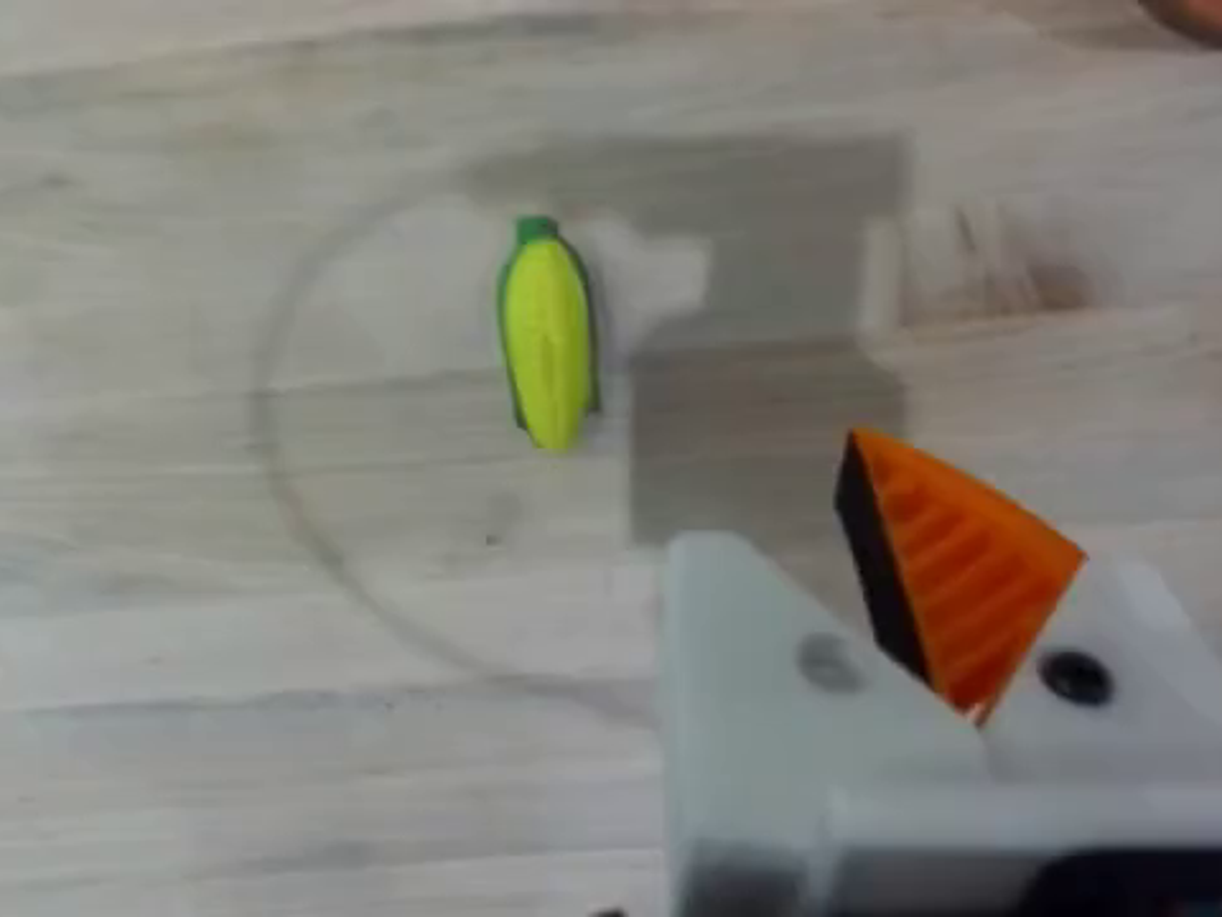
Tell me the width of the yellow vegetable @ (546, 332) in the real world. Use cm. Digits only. 3.8
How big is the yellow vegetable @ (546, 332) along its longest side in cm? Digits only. 9.0
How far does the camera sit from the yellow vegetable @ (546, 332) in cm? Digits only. 35.3
